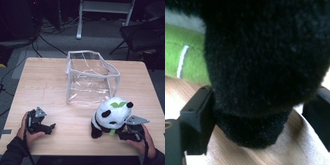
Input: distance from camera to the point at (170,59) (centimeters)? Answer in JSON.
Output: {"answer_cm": 6}
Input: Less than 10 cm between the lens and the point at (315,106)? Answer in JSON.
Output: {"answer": true}
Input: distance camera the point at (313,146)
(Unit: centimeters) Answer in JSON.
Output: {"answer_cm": 10}
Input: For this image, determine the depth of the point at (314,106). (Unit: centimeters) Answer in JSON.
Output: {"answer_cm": 8}
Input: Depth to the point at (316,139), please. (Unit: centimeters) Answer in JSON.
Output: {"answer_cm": 10}
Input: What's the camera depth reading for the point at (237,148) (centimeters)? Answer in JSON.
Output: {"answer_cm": 10}
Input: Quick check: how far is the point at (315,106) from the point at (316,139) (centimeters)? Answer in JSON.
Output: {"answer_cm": 4}
